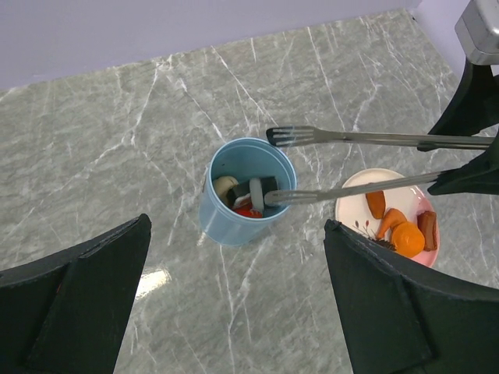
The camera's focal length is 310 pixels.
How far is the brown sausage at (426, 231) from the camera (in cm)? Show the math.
Actual size ≈ 7.2 cm
Opposite edges: (426, 211), (427, 251)
Apparent size = √((427 - 426)² + (251 - 211)²) = 40 px
Depth = focal length · actual size / apparent size = 310 · 7.2 / 40 = 55.8 cm
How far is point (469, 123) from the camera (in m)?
0.290
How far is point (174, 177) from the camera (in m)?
0.496
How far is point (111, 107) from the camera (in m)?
0.514
